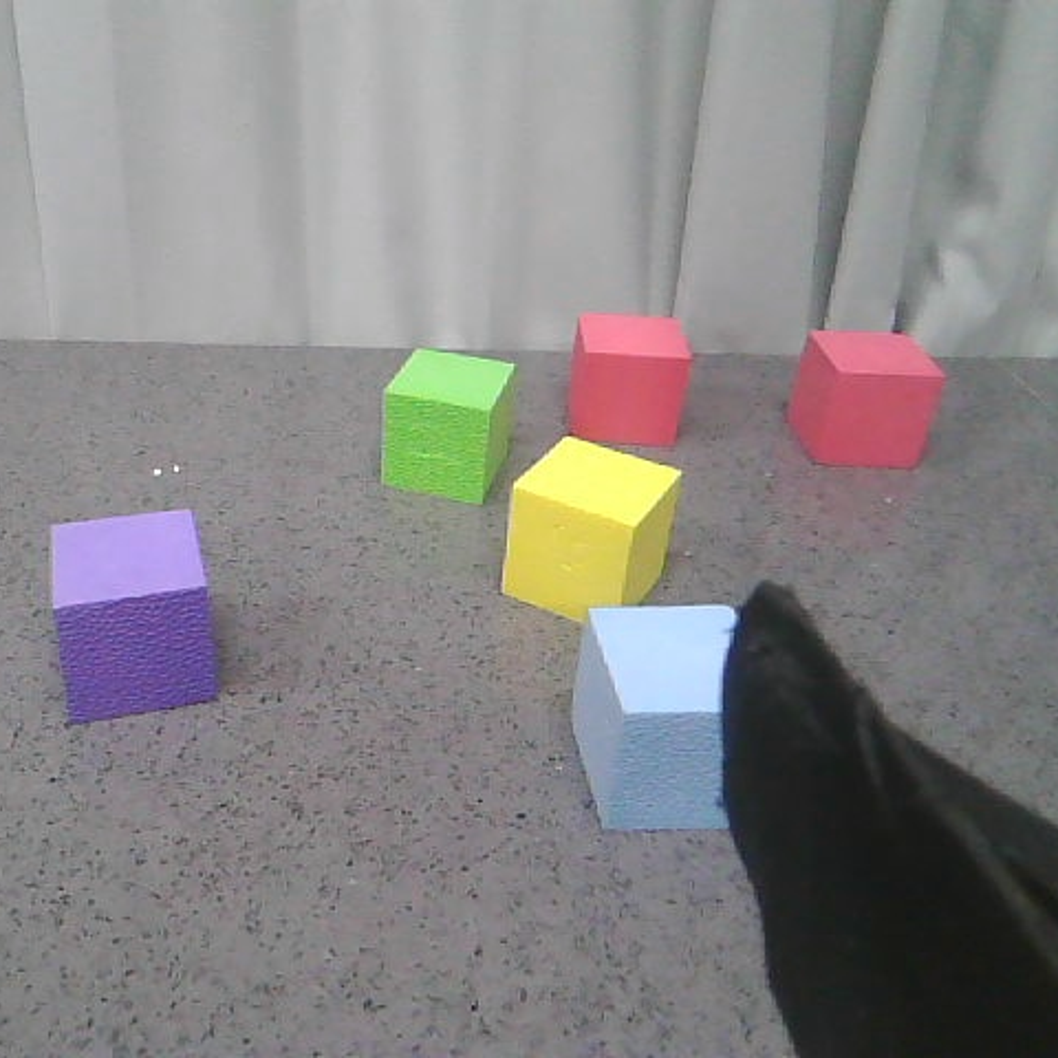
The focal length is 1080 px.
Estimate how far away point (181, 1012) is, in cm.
33.8
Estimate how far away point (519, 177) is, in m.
0.711
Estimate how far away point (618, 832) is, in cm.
40.3
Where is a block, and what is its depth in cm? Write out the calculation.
Location: (128, 574)
Opposite edges: (120, 516), (145, 711)
Size in pixels = sqrt((145 - 120)^2 + (711 - 516)^2) = 197 px
Actual size: about 8.2 cm
Distance from the camera = focal length * actual size / size in pixels = 1080 * 8.2 / 197 = 45.0 cm
